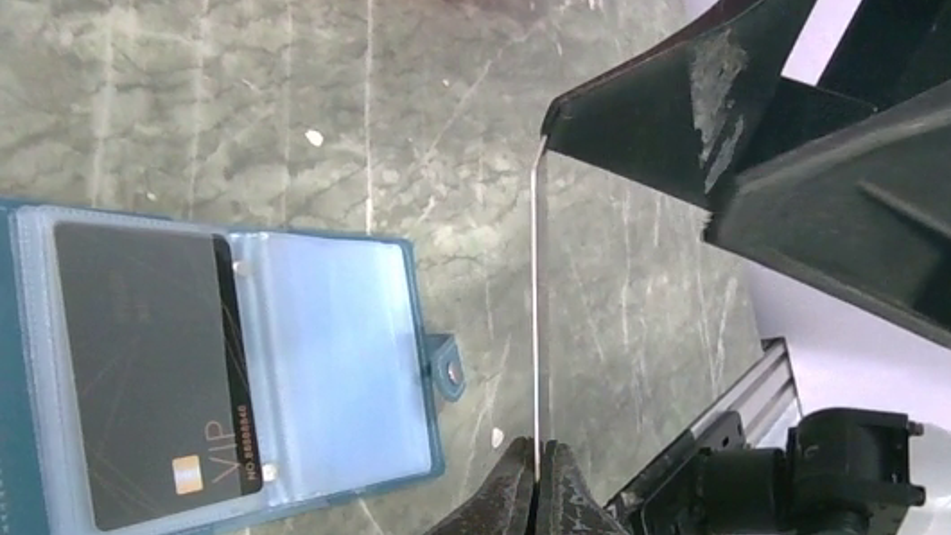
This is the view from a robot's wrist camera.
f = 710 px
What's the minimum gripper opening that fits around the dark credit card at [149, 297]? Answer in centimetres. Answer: 5 centimetres
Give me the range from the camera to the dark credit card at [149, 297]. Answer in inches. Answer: 8 inches
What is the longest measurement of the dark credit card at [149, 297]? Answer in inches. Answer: 3 inches
